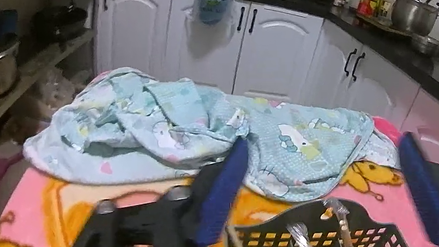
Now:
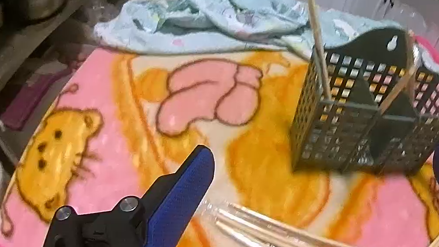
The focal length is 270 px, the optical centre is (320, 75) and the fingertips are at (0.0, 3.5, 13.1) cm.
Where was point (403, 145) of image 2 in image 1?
out of view
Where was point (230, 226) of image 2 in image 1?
out of view
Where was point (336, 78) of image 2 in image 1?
out of view
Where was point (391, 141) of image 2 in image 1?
out of view
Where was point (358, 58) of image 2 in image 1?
[282, 231]
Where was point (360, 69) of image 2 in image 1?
[289, 242]
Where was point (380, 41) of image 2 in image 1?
[311, 214]
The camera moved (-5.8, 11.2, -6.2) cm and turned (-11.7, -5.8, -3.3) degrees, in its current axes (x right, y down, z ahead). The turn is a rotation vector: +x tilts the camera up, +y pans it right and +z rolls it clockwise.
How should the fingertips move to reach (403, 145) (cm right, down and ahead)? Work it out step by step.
In image 1: out of view, so can't triangulate
Depth ≈ 29.2 cm
Right of the camera ≈ 9.6 cm
Down from the camera ≈ 7.9 cm
From the fingertips = (right, down, depth) − fingertips = (9.6, 7.9, 29.2) − (0.0, 3.5, 13.1) = (9.6, 4.4, 16.1) cm
Between the fingers? no
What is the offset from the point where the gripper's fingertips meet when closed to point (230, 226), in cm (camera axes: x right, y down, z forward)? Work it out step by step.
In image 1: out of view, so can't triangulate
Depth ≈ 21.2 cm
Right of the camera ≈ -8.4 cm
Down from the camera ≈ 14.0 cm
From the fingertips = (right, down, depth) − fingertips = (-8.4, 14.0, 21.2) − (0.0, 3.5, 13.1) = (-8.4, 10.5, 8.1) cm
Between the fingers? no
